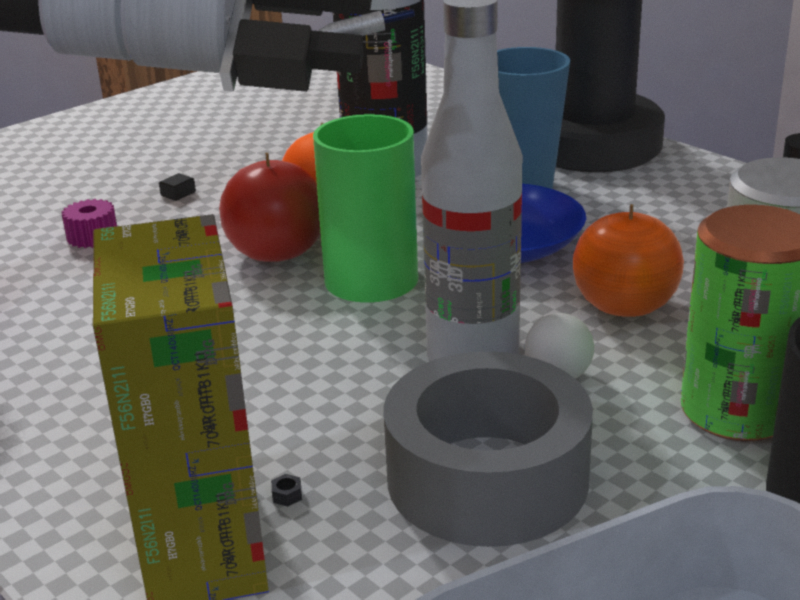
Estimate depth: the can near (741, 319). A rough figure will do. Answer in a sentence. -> I'd say 621 millimeters.
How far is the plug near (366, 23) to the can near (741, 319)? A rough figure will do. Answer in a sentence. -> The distance is about 255 millimeters.
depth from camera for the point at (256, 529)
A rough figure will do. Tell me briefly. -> Approximately 550 millimeters.
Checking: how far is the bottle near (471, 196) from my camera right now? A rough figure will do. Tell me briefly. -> Depth: 668 millimeters.
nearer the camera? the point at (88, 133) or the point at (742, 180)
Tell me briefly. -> Should be the point at (742, 180).
